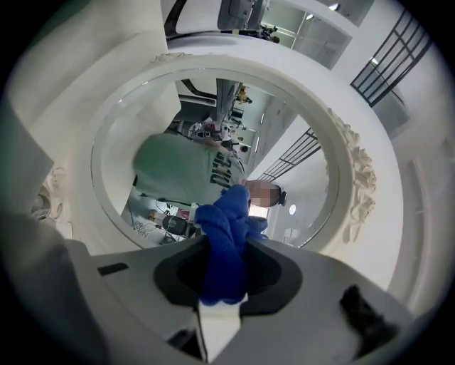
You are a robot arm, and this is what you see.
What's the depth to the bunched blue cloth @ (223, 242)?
3.3 inches

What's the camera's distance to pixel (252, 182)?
28.2 inches

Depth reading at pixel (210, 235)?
3.5 inches

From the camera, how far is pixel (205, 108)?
33.1 inches

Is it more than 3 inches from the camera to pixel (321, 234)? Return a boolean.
true

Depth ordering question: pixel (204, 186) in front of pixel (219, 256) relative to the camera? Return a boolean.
false

